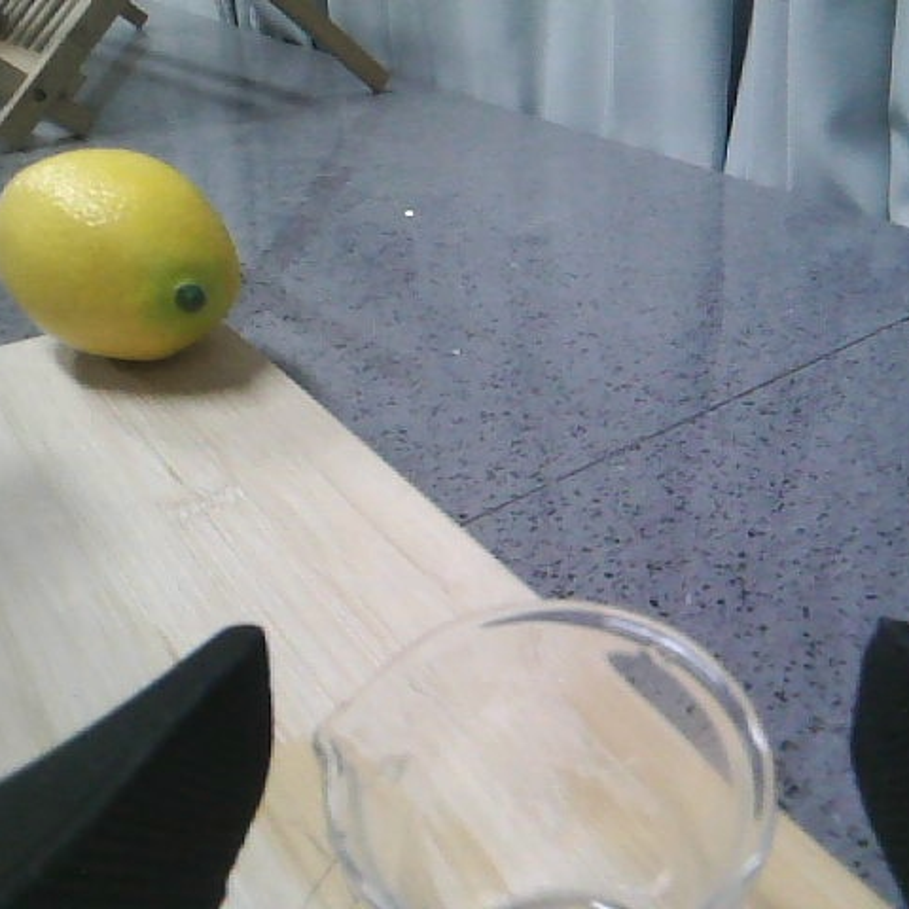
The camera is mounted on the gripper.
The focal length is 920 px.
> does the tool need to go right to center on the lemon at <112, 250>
no
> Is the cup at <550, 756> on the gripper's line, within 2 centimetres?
no
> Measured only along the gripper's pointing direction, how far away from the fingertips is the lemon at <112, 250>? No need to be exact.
about 0.17 metres
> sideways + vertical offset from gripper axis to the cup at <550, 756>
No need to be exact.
left by 0.01 metres / down by 0.05 metres
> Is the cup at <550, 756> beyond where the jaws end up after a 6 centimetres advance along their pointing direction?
no
